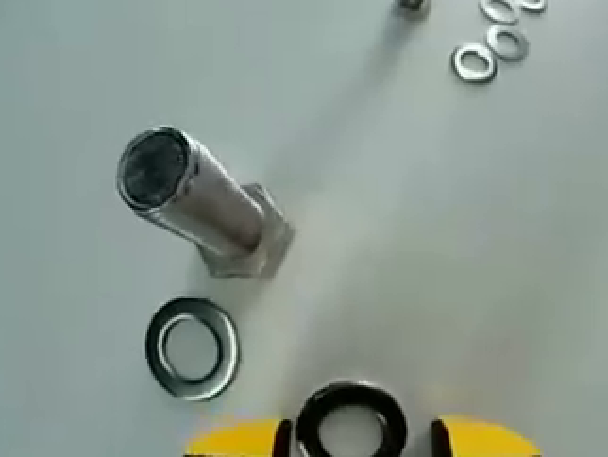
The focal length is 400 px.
Pixel (57, 270) sits 15.2 cm from the camera.
Pixel (406, 212) sits 13.7 cm from the camera.
Pixel (70, 363) sits 14.3 cm from the camera.
